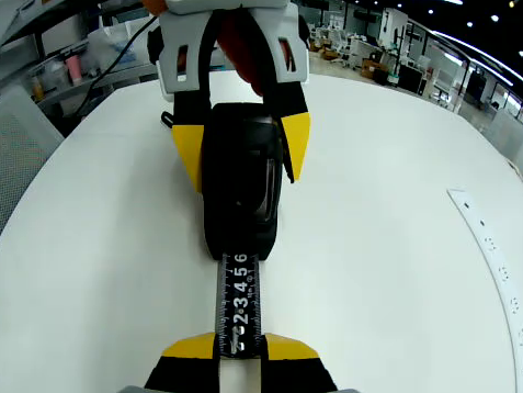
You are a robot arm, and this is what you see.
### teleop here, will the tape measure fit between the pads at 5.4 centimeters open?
yes

